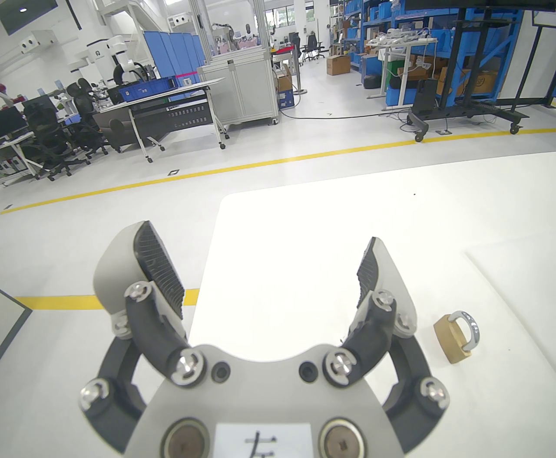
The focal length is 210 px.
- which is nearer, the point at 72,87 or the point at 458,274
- The point at 458,274
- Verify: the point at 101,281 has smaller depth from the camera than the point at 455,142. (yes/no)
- Yes
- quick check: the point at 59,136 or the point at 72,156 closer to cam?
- The point at 59,136
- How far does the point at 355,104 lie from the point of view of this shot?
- 296 cm
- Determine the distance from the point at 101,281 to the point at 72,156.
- 533 cm
